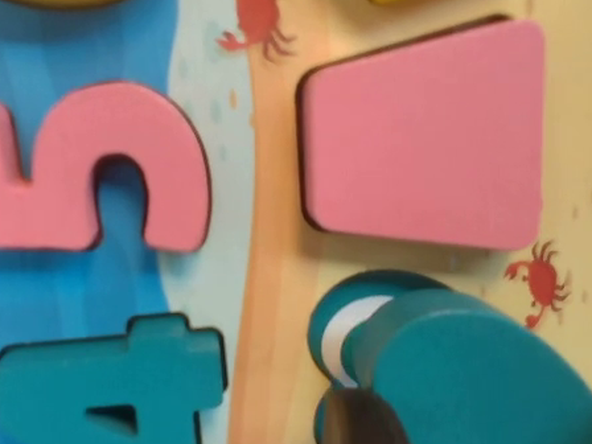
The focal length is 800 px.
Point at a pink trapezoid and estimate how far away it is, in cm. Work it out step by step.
Location: (423, 136)
Opposite edges: (300, 134), (542, 134)
Apparent span = 542 − 300 = 242 px
True span ≈ 3.4 cm
Depth = focal length × true span / apparent span = 800 × 3.4 / 242 = 11.2 cm
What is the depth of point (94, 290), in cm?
12.8
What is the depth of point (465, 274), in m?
0.128
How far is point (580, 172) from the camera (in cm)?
12.5
